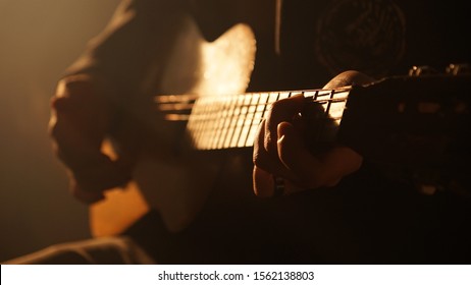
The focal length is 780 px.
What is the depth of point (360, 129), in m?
0.63
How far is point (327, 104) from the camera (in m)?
0.65
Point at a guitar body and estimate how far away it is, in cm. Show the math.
Location: (186, 166)
Edge pixels: (116, 233), (234, 25)
Size in pixels = sqrt((234 - 116)^2 + (233 - 25)^2) = 239 px
Real size: about 29.7 cm
Distance = focal length * real size / size in pixels = 780 * 29.7 / 239 = 96.9 cm
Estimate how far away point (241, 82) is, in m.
0.84
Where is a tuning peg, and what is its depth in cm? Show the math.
Location: (421, 70)
Edge pixels: (409, 71), (437, 71)
Size in pixels = 437 - 409 = 28 px
Real size: about 2.3 cm
Distance = focal length * real size / size in pixels = 780 * 2.3 / 28 = 64.1 cm
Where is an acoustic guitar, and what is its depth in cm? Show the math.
Location: (233, 119)
Edge pixels: (105, 147), (466, 110)
Size in pixels = sqrt((466 - 105)^2 + (147 - 110)^2) = 363 px
Real size: about 36.3 cm
Distance = focal length * real size / size in pixels = 780 * 36.3 / 363 = 78.0 cm
